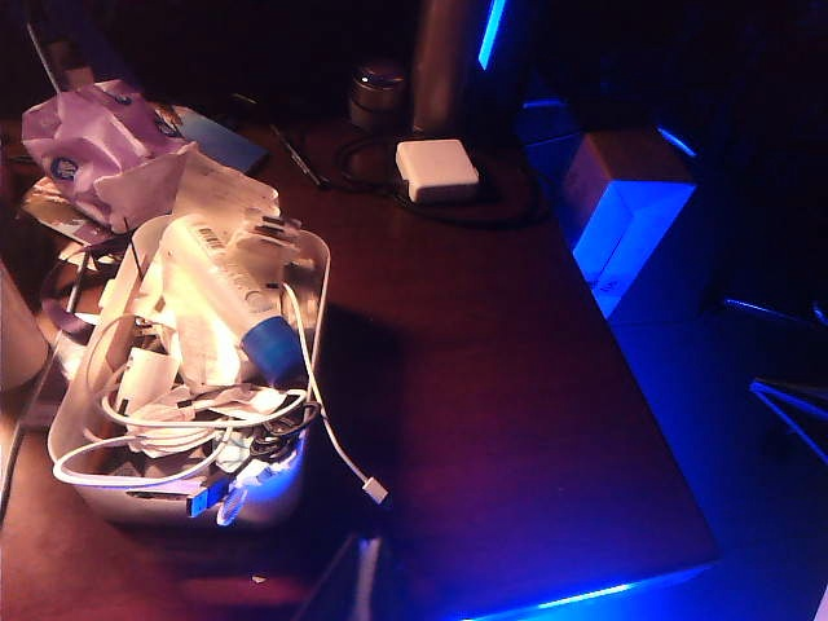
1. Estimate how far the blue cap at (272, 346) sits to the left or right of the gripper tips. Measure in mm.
105 left
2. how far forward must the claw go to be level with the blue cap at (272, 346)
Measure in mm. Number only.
296
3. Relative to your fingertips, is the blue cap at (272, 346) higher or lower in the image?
higher
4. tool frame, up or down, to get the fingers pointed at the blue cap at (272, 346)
down
